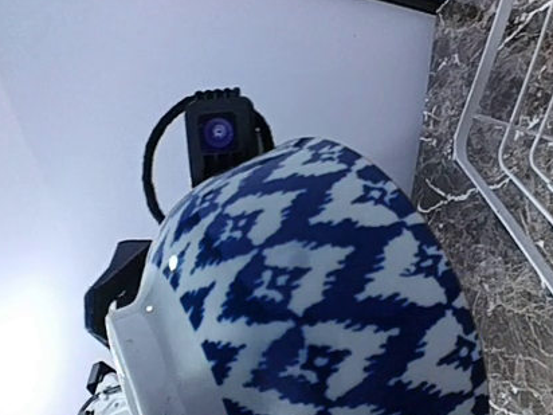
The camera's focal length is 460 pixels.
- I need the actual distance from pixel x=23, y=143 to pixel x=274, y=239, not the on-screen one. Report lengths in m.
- 0.778 m
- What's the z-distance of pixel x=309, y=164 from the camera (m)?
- 0.089 m
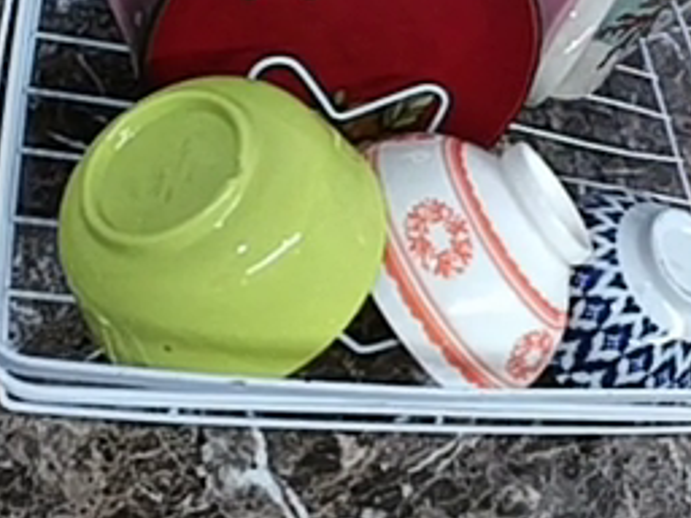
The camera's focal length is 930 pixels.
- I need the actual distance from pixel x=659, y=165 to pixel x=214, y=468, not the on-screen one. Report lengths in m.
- 0.336 m
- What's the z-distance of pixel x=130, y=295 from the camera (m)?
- 0.269 m
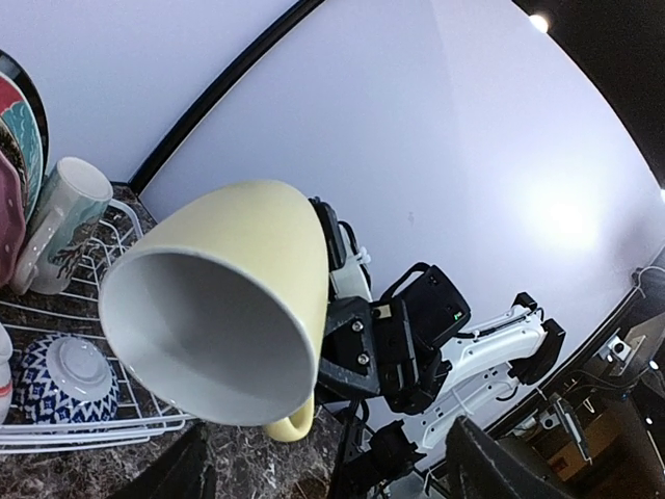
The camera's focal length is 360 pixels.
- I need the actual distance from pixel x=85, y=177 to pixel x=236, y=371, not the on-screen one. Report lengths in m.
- 0.313 m
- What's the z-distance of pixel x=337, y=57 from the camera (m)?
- 0.692 m
